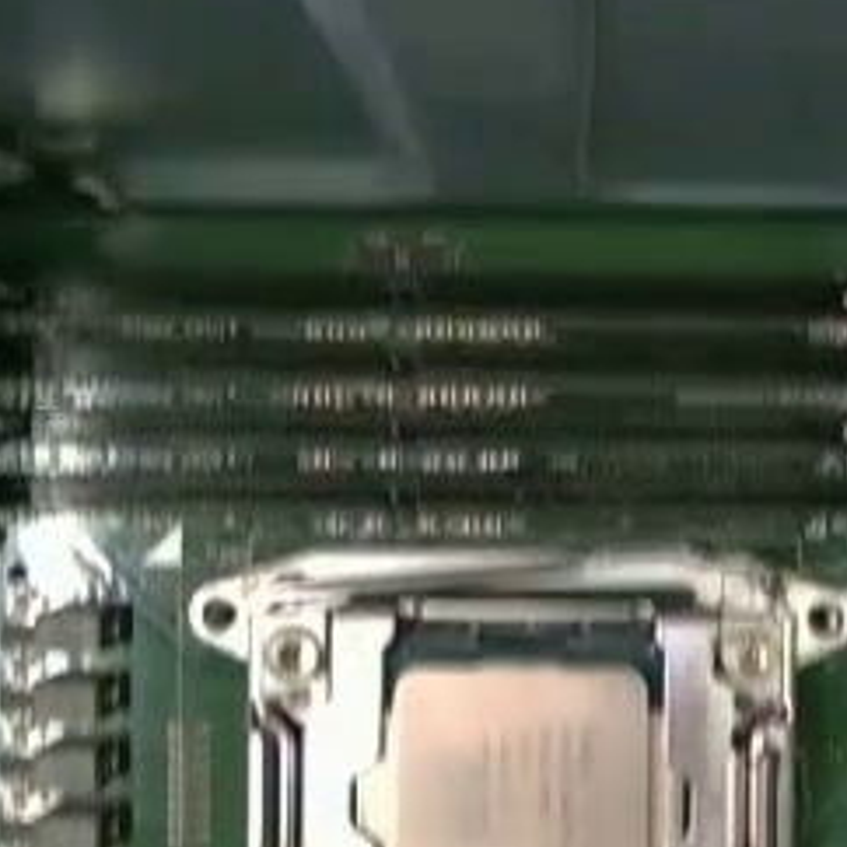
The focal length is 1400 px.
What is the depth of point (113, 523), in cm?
21.5
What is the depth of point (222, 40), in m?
0.141
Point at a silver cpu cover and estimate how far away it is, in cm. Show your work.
Pixel: (519, 750)
Endpoints: (251, 793), (790, 798)
Span in pixels = √((790 - 251)² + (798 - 793)²) = 539 px
True span ≈ 8.2 cm
Depth = focal length · true span / span in pixels = 1400 · 8.2 / 539 = 21.3 cm
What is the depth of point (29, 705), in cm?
21.2
